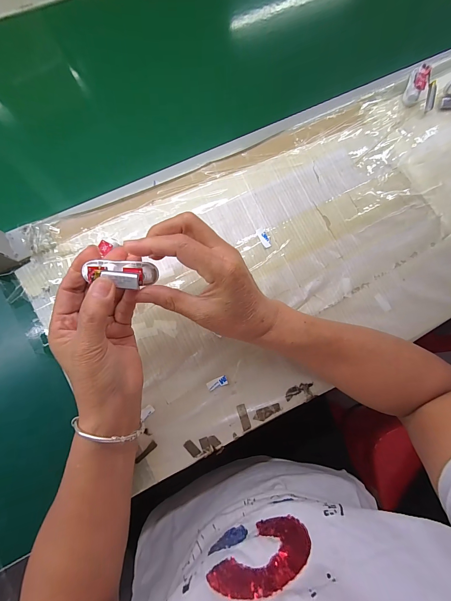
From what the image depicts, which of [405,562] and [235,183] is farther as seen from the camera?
[235,183]

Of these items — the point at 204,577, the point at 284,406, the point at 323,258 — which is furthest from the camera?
the point at 323,258

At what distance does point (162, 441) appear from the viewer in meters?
0.31

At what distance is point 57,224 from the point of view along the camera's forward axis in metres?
0.34

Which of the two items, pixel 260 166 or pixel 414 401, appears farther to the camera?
pixel 260 166

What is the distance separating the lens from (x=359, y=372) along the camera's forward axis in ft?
0.91

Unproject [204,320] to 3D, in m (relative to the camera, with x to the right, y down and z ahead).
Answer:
(-0.018, 0.017, 0.242)

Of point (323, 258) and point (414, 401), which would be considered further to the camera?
point (323, 258)

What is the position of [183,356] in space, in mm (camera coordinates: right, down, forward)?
(-50, 67, 328)

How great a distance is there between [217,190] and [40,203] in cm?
55.7

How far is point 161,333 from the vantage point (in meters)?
0.33

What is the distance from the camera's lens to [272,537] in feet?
0.84

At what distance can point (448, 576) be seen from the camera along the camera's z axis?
0.18m

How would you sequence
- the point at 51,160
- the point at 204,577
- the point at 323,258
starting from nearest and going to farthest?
the point at 204,577 < the point at 323,258 < the point at 51,160

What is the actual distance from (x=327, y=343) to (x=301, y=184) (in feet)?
0.73

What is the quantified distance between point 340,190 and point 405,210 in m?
0.09

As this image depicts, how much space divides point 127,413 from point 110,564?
14.0 cm

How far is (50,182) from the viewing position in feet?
2.22

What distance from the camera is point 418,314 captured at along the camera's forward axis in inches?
13.94

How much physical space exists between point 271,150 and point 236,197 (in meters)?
0.09

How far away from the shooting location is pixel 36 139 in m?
0.61

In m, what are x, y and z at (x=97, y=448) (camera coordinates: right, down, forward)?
(-0.111, 0.129, 0.238)

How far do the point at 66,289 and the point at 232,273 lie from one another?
0.479 ft
